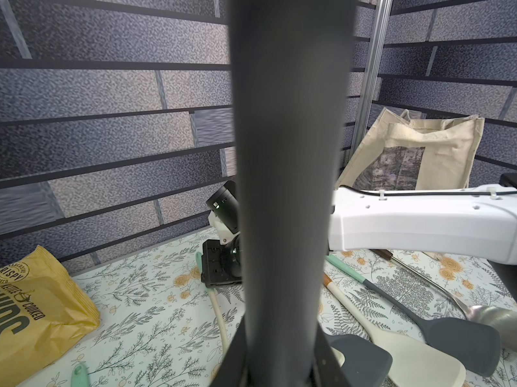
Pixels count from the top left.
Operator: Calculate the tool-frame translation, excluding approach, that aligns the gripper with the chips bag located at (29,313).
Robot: left by 14.5 inches, then down by 8.3 inches
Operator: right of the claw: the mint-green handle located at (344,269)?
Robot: yes
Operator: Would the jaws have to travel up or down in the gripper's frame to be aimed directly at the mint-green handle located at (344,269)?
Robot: down
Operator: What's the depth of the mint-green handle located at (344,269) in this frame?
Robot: approximately 19.2 inches
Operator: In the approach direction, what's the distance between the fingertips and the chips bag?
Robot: approximately 6.0 inches
